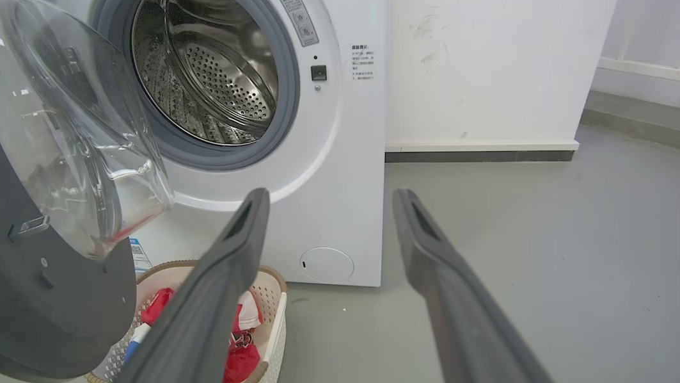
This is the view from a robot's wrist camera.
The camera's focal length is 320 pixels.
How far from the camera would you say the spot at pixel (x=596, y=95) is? 142.7 centimetres
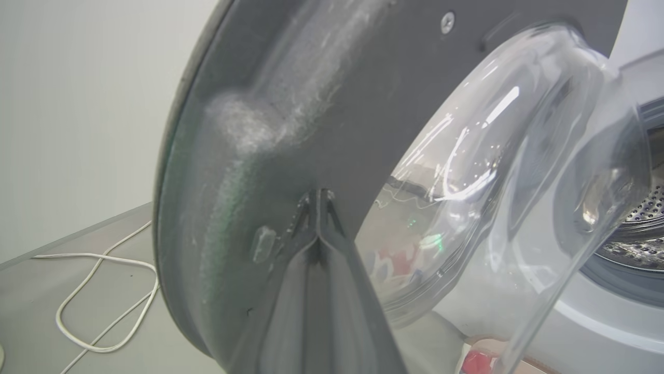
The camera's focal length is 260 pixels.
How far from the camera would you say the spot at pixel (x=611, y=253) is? 39.5 centimetres
